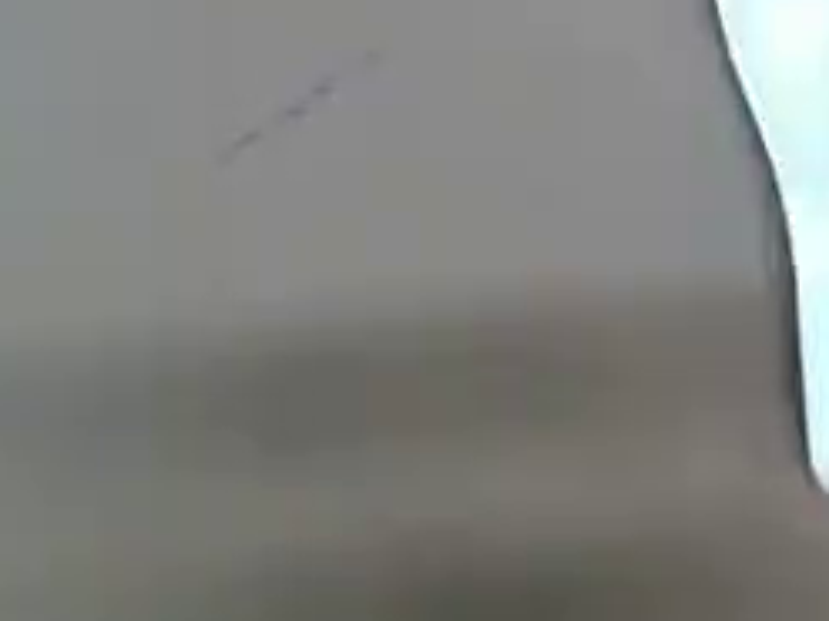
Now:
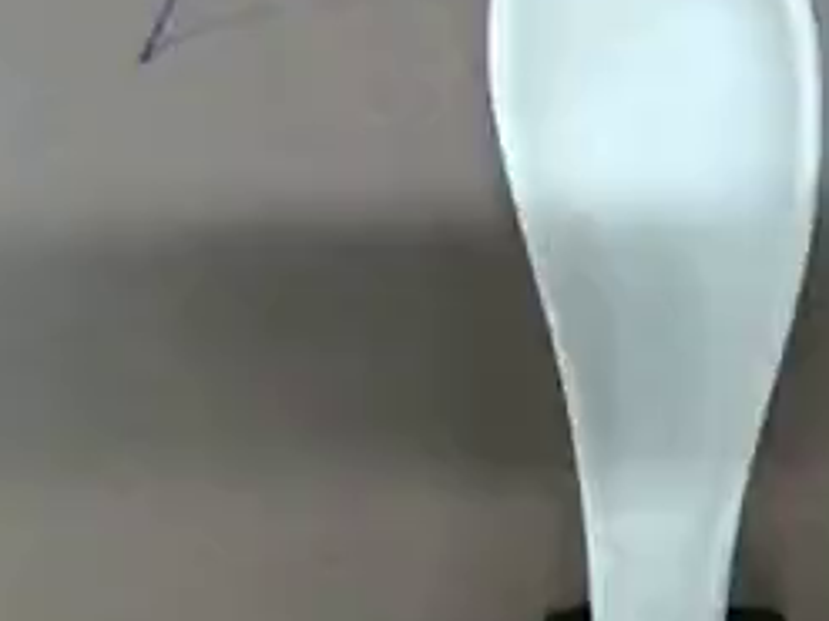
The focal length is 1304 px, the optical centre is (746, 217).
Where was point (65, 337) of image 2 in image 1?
[494, 108]
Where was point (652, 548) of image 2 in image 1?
[800, 187]
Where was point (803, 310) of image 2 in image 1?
out of view
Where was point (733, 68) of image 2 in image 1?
out of view
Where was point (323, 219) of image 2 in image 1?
[625, 44]
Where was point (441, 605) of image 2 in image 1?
[688, 236]
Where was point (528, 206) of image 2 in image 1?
[734, 27]
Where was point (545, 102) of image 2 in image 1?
out of view
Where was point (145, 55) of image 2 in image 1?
out of view
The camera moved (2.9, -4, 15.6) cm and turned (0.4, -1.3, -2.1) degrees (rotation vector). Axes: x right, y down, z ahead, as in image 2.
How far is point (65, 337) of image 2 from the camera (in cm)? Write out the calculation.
Match in image 1: (494, 108)
Lens distortion: small
Corrected for the turn = (494, 108) rotated by (-0.4, 1.3, 2.1) degrees = (529, 109)
Shift in x = 529 − 65 = 464 px
Pixels from centre = 529 − 746 = -217 px
Depth = (focal length × move right − pixels from centre × move ahead) / shift = (1304 × 2.9 − (-217) × 15.6) / 464 = (3781.6 − (-3385.2)) / 464 = 7166.8 / 464 = 15.4 cm
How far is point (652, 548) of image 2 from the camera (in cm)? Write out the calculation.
Match in image 1: (800, 187)
Lens distortion: small
Corrected for the turn = (800, 187) rotated by (-0.4, 1.3, 2.1) degrees = (831, 199)
Shift in y = 199 − 548 = -349 px
Pixels from centre = 199 − 217 = -18 px
Depth = (focal length × move down − pixels from centre × move ahead) / shift = (1304 × (-4) − (-18) × 15.6) / (-349) = (-5216 − (-280.8)) / (-349) = -4935.2 / (-349) = 14.1 cm
